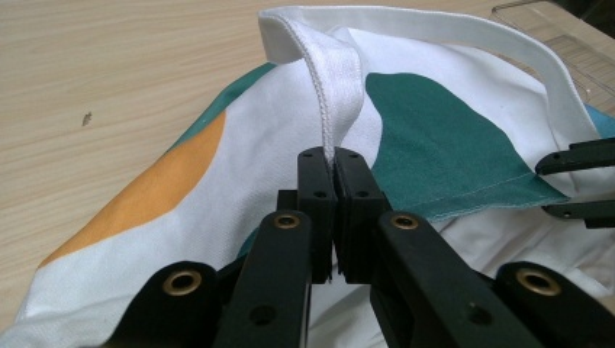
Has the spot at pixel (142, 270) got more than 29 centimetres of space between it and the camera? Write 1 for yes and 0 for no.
0
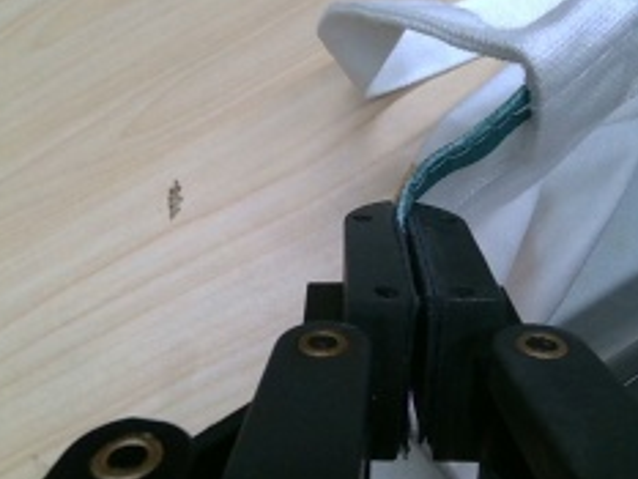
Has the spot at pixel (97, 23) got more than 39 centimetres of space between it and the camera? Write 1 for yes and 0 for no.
0
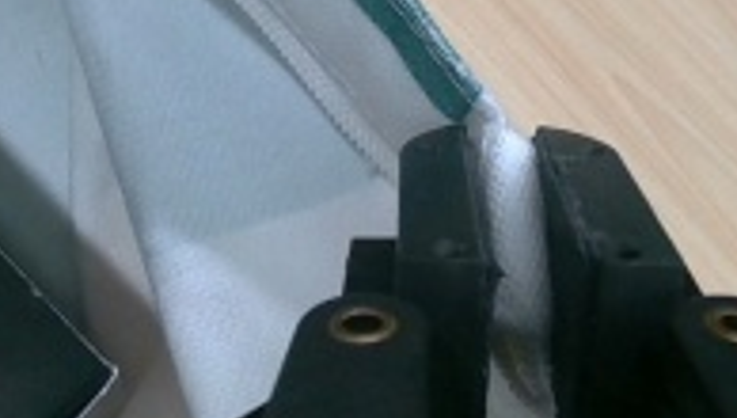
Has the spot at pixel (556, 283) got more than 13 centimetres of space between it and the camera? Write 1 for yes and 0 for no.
0
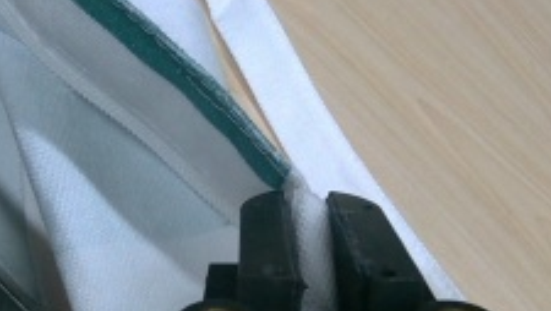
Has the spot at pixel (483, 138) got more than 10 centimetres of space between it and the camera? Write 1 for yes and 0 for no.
1
